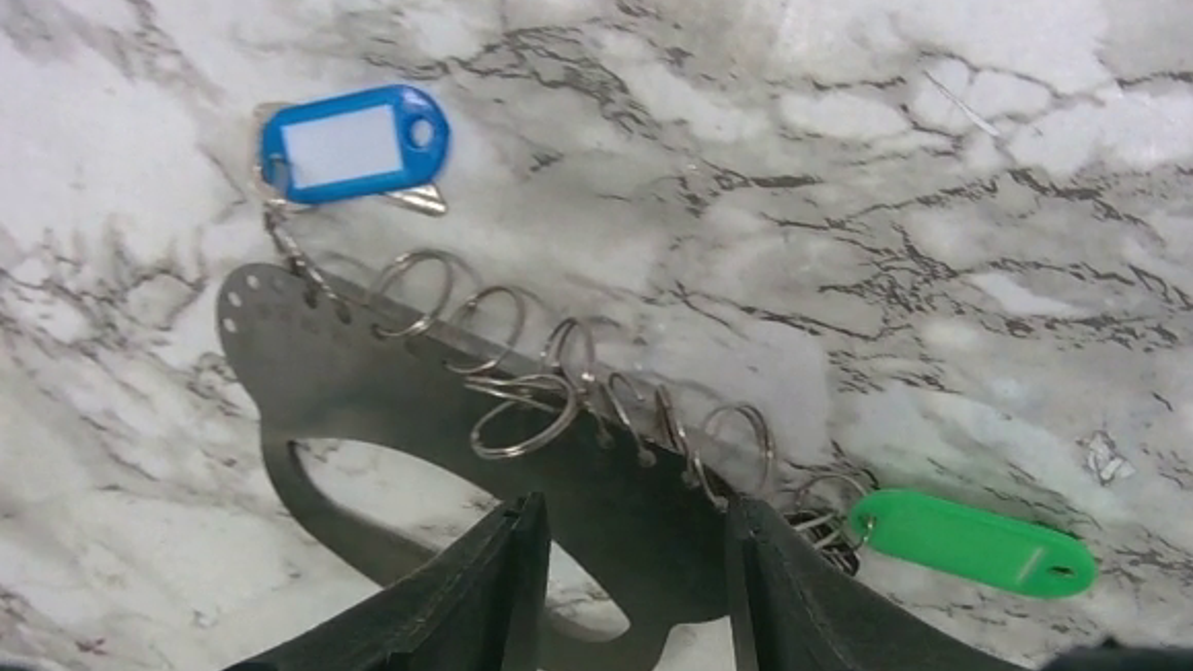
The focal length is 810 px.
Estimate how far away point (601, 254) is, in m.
0.177
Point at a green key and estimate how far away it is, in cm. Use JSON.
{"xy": [969, 540], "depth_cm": 16.8}
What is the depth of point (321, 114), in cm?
18.3
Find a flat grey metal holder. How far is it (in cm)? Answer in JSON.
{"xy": [412, 390], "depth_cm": 19.5}
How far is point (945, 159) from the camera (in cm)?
15.1
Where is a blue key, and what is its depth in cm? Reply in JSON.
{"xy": [354, 143], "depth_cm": 18.4}
